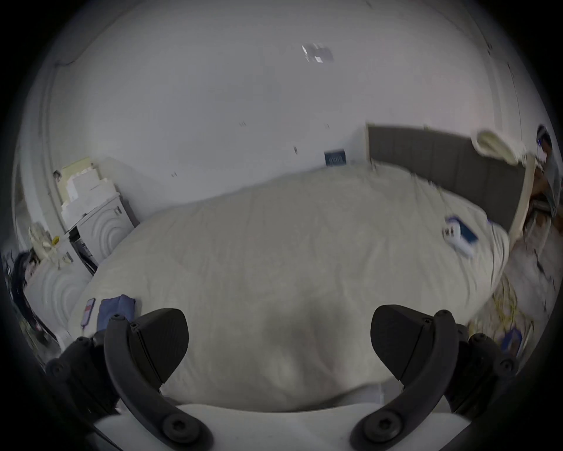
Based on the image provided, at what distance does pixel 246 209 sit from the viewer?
801 millimetres

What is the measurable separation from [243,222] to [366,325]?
1.909 feet

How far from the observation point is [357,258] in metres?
0.404

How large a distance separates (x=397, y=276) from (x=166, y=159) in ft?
5.043

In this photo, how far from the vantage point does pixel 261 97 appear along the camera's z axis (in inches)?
36.97

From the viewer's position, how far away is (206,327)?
1.039ft

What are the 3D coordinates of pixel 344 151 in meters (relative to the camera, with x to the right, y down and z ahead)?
(0.506, -0.599, 1.195)

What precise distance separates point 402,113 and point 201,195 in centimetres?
192.6

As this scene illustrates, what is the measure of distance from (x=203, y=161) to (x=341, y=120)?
1100 millimetres

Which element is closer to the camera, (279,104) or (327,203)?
(327,203)

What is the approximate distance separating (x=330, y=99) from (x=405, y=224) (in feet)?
3.529

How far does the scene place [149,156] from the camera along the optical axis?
39.63 inches

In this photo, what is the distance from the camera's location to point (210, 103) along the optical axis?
90.8cm

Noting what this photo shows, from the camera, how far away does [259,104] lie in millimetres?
963

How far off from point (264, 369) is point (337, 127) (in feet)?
4.638

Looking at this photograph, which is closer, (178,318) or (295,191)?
(178,318)

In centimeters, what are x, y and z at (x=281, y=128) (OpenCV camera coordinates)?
(-0.5, -69.8, 107.0)

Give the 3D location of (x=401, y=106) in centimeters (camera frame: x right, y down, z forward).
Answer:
(108.2, -108.1, 98.2)

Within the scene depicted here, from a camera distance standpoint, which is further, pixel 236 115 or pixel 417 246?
pixel 236 115

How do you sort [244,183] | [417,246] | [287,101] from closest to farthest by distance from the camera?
[417,246], [287,101], [244,183]

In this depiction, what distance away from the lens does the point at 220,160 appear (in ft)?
3.705

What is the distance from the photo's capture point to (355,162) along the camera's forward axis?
3.590 feet

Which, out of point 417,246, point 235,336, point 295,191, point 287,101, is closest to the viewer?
point 235,336
